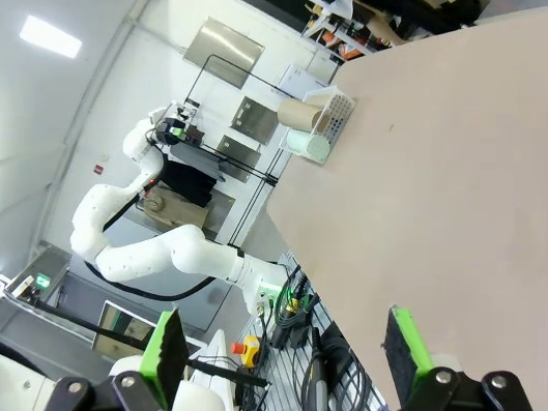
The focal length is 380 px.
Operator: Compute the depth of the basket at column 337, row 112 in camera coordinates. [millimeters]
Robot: Roughly 944 mm.
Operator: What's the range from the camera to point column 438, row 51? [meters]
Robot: Close to 0.670 m.
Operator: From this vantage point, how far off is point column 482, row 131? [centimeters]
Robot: 47.3 cm from the camera.
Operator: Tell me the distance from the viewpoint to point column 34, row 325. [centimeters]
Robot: 301.5 cm from the camera.
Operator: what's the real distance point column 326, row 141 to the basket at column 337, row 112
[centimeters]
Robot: About 8.3 cm, straight-line.
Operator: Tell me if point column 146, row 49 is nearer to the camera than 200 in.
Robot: Yes
